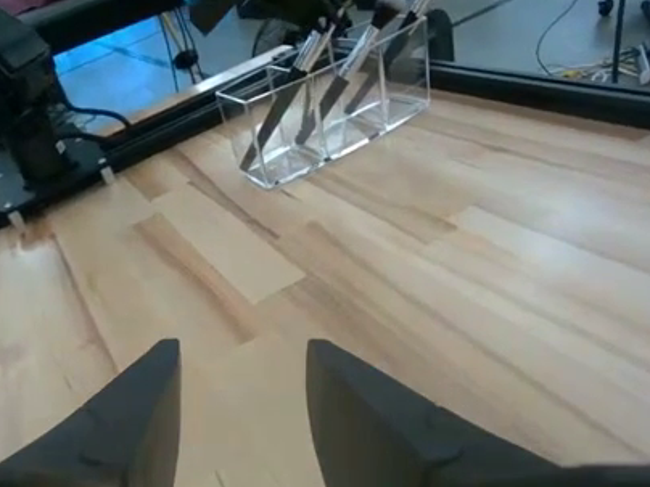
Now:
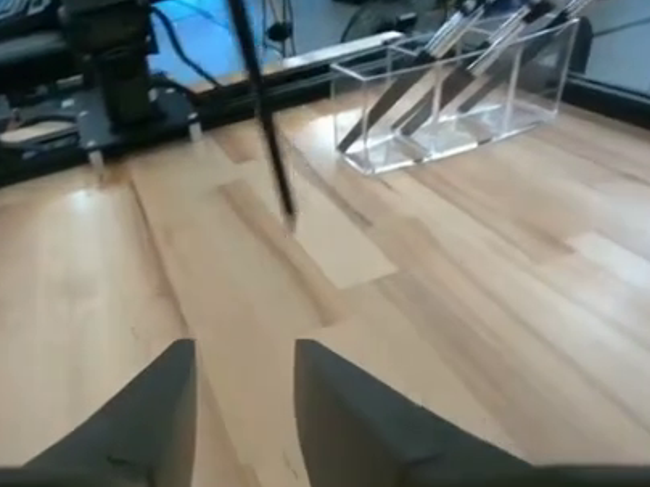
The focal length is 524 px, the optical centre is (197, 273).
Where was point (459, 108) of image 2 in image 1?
[345, 110]
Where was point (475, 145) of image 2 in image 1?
[366, 141]
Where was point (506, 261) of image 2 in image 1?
[399, 248]
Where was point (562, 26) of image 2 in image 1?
[413, 24]
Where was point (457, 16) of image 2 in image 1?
[313, 33]
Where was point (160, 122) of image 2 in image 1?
[72, 172]
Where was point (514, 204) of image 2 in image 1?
[402, 193]
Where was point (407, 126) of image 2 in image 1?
[299, 135]
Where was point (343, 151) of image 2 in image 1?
[245, 170]
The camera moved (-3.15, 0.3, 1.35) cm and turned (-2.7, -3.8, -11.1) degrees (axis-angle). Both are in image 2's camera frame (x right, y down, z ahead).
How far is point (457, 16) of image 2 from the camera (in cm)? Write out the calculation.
In image 1: (313, 33)
Lens distortion: small
With the camera's turn undone = (313, 33) rotated by (2.7, 3.8, 11.1) degrees = (402, 29)
Disparity in x = 402 − 457 = -55 px
Pixels from centre = 402 − 197 = 205 px
Depth = (focal length × move right − pixels from centre × move ahead) ÷ disparity = (524 × (-3.15) − 205 × 1.35) ÷ (-55) = (-1650.6 − 276.75) ÷ (-55) = -1927.35 ÷ (-55) = 35.0 cm
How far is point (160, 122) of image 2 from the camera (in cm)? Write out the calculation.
In image 1: (72, 172)
Lens distortion: small
With the camera's turn undone = (72, 172) rotated by (2.7, 3.8, 11.1) degrees = (131, 129)
Disparity in x = 131 − 160 = -29 px
Pixels from centre = 131 − 197 = -66 px
Depth = (focal length × move right − pixels from centre × move ahead) ÷ disparity = (524 × (-3.15) − (-66) × 1.35) ÷ (-29) = (-1650.6 − (-89.1)) ÷ (-29) = -1561.5 ÷ (-29) = 53.8 cm
